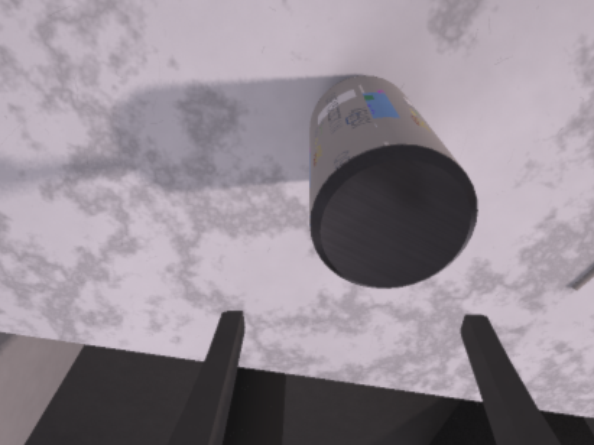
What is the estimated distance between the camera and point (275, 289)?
0.330 meters

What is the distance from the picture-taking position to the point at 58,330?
0.359 meters

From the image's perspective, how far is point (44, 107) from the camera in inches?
10.17

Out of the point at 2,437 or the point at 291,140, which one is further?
the point at 2,437

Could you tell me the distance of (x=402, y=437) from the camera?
1825 millimetres

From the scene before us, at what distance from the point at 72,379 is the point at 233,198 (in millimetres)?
1718

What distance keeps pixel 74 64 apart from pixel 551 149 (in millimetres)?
301

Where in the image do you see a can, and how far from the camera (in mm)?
(383,188), 145 mm

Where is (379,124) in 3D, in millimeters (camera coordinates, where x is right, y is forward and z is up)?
(33, 160, 39)

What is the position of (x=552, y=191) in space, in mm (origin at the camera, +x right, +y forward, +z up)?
(182, 277, 22)

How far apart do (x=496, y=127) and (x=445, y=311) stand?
16.1 cm

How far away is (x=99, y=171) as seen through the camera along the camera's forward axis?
0.279m

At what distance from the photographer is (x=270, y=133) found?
0.262m

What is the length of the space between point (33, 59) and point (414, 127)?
22.1 cm

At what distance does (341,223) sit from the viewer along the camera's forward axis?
0.153m

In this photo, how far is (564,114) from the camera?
0.817ft
